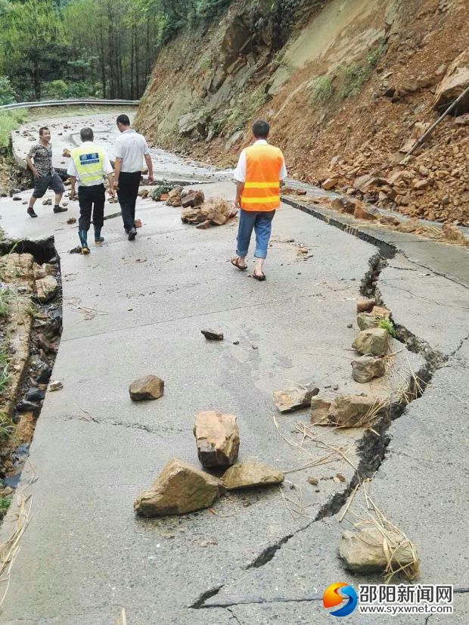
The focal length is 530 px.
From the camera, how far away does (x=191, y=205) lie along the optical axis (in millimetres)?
9188

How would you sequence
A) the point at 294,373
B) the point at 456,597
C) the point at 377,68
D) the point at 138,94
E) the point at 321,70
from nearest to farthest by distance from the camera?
1. the point at 456,597
2. the point at 294,373
3. the point at 377,68
4. the point at 321,70
5. the point at 138,94

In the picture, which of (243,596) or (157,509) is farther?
(157,509)

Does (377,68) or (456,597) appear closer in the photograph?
(456,597)

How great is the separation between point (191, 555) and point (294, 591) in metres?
0.49

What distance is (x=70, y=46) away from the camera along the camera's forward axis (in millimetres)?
48000

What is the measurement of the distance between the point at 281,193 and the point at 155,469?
7.82m

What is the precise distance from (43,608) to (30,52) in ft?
173

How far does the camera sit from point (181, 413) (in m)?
3.52

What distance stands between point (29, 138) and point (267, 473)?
24.5 metres

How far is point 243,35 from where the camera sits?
18.6 meters

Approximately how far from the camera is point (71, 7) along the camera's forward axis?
51438mm

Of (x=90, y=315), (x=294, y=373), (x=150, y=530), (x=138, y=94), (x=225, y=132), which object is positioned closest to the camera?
(x=150, y=530)

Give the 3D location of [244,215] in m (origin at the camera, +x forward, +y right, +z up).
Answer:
(6.00, 0.12, 1.10)

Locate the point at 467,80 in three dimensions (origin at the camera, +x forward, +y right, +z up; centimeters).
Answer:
(864, 380, 377)

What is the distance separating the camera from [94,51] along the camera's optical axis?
51625 mm

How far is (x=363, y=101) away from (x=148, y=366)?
9.17 m

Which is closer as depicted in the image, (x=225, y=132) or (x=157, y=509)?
(x=157, y=509)

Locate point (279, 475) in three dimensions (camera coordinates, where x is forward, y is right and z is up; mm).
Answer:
(2711, 230, -833)

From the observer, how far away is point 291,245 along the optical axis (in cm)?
707

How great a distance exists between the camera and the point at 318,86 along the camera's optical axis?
41.4 feet

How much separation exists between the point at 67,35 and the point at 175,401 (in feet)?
178

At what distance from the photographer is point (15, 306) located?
6047 mm
